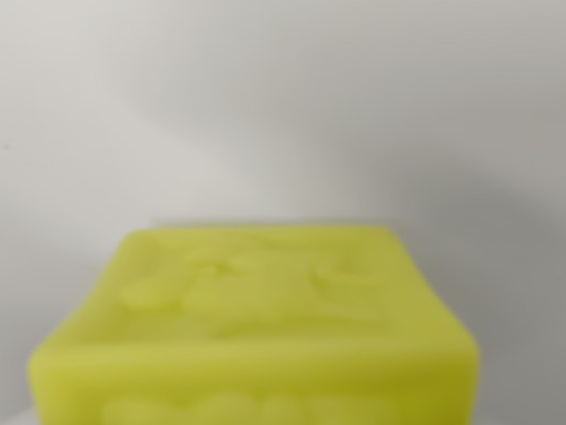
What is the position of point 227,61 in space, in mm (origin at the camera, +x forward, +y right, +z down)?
(113, -11, -30)

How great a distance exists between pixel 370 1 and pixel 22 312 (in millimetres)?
99

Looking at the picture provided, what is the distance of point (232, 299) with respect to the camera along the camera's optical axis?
88 mm

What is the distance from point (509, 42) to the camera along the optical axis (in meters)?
0.11

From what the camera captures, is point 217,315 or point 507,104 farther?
point 507,104

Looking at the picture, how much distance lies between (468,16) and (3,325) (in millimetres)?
118

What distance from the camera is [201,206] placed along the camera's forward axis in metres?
0.12

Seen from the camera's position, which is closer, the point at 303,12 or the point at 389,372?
the point at 389,372

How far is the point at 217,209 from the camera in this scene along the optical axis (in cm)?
12.0

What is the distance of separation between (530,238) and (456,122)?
31mm

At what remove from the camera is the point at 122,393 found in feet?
0.25

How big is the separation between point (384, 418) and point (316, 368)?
0.042 feet

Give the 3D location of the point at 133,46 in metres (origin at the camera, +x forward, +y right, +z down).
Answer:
(0.111, -0.029, -0.033)

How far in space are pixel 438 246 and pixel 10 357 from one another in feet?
0.33

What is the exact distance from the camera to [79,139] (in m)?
0.12

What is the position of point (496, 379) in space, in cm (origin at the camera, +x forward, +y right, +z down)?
(13.3, 5.0, 3.9)

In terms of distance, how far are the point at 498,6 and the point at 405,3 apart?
0.059 feet

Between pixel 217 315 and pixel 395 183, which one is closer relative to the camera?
pixel 217 315

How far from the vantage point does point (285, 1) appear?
11.0cm

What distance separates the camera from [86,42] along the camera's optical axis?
0.11 metres

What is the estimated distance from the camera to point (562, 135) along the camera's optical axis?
0.391ft
